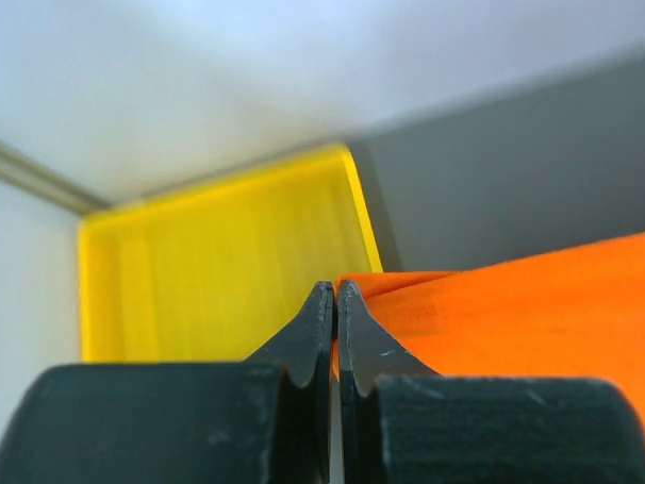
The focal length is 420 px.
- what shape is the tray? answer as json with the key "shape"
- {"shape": "rectangular"}
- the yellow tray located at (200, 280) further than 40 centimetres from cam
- Yep
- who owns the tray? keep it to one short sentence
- i can't tell who owns it from a photo.
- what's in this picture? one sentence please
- a dark two-fingered gripper is at a piece of orange fabric, with a yellow tray on a grey surface behind it.
